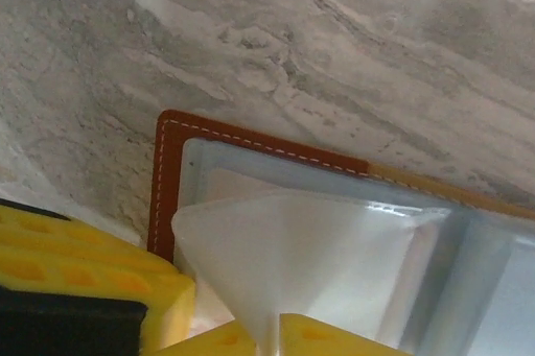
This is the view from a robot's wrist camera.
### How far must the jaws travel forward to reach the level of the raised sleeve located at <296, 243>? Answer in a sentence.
Along the tool axis, the raised sleeve located at <296, 243> sits beyond the tool tip by 2 cm.

